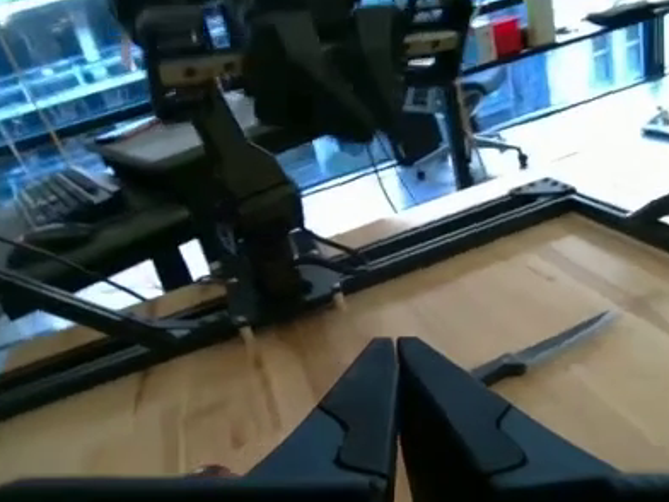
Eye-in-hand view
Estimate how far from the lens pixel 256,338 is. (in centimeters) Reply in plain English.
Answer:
The depth at pixel 256,338 is 58.6 cm.
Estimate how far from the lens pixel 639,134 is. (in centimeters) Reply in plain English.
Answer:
The depth at pixel 639,134 is 321.8 cm.
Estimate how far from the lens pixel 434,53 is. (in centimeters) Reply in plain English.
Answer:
The depth at pixel 434,53 is 32.9 cm.
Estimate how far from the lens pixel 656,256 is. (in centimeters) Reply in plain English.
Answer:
The depth at pixel 656,256 is 52.9 cm.
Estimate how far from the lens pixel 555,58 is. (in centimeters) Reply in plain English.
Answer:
The depth at pixel 555,58 is 358.4 cm.
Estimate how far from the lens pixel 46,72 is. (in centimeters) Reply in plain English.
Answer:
The depth at pixel 46,72 is 305.9 cm.
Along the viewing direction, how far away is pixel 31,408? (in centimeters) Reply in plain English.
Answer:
Pixel 31,408 is at a depth of 57.3 cm.
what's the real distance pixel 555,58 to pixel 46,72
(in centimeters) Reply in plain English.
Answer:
A straight line from pixel 555,58 to pixel 46,72 would be 307.6 cm long.
